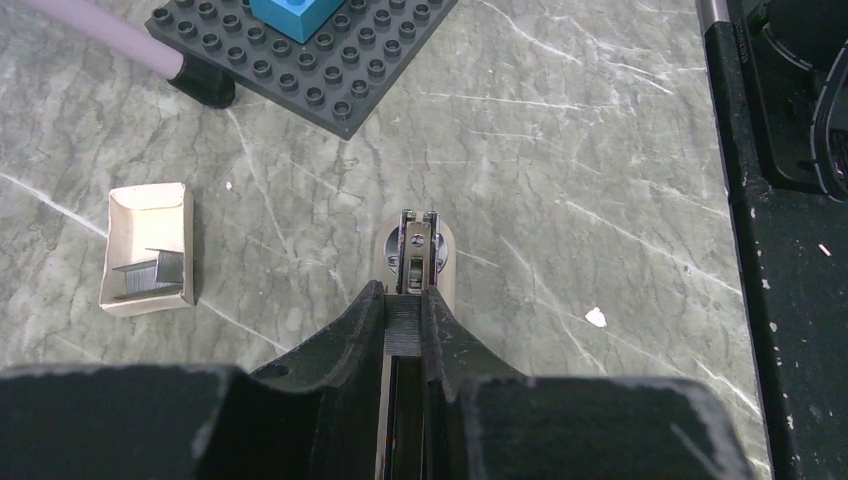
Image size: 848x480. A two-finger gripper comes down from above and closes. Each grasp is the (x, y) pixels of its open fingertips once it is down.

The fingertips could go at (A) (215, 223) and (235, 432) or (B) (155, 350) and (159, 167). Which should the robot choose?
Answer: B

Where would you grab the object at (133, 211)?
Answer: [[90, 260], [221, 243]]

